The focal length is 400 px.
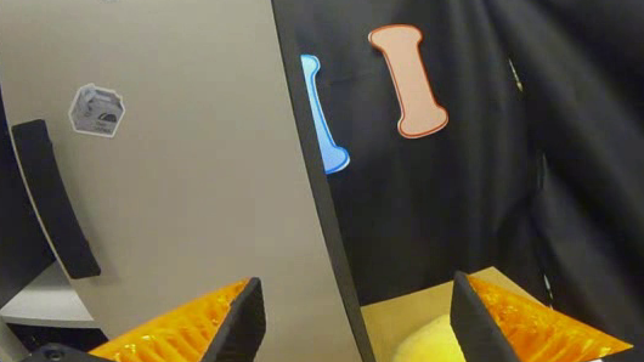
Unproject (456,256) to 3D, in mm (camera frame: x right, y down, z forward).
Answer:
(355, 243, 993)

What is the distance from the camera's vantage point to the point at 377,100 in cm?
86.1

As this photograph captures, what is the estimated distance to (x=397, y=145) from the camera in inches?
34.94

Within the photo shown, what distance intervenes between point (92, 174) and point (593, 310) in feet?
3.675

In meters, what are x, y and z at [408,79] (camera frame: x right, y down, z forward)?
(0.207, -0.271, 0.877)

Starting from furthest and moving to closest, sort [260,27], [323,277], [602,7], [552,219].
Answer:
1. [552,219]
2. [602,7]
3. [323,277]
4. [260,27]

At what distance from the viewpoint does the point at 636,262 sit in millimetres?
656

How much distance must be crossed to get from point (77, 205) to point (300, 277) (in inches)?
9.23

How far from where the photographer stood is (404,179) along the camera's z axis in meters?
0.903

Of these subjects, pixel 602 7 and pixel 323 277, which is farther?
pixel 602 7

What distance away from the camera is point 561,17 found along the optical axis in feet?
2.232

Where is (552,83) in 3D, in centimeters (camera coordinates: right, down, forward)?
(54.2, -24.4, 77.1)

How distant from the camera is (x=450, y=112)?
3.086 ft

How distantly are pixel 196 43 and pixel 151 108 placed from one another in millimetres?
77

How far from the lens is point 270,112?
0.334m

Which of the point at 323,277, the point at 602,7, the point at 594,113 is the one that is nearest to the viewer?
the point at 323,277

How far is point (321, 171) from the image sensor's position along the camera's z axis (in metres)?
0.359

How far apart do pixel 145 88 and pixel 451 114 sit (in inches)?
31.77

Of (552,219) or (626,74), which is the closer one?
(626,74)

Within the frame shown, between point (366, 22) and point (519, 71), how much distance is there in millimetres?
428

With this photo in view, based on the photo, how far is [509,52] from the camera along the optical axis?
894mm

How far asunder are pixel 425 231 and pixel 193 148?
74.0 cm

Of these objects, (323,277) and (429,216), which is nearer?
(323,277)
